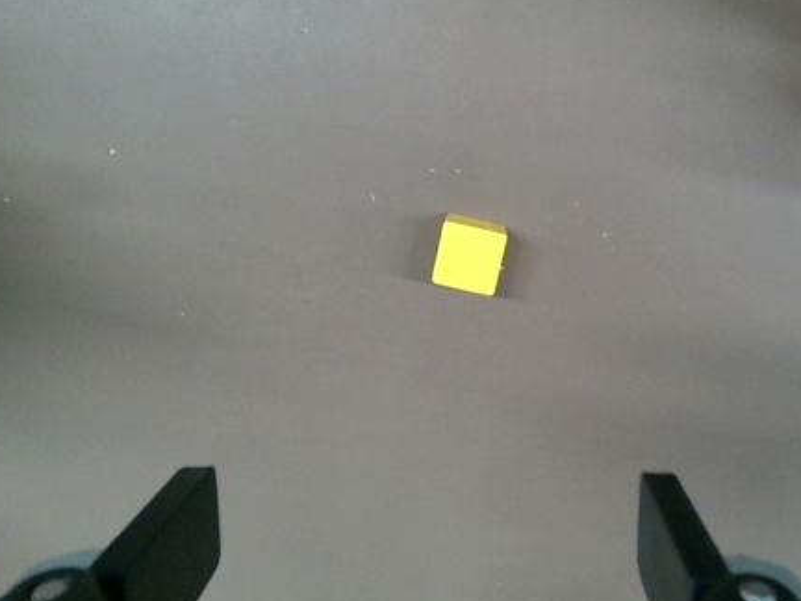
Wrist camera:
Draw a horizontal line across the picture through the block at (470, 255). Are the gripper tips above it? no
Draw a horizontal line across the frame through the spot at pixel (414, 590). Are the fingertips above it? yes
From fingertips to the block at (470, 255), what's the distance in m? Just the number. 0.401
